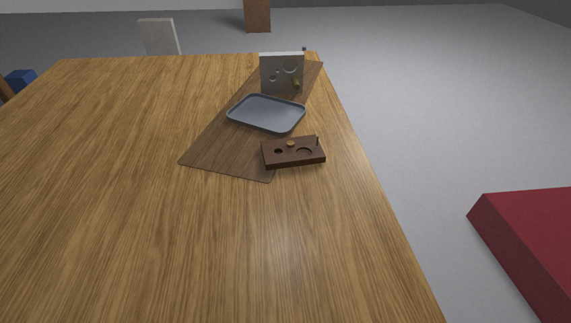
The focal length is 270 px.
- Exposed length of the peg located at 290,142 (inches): 0.3
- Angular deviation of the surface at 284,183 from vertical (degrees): 90
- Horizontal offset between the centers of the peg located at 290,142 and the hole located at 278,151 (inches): 1.3
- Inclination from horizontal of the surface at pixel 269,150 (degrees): 0
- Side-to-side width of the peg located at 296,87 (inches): 0.7
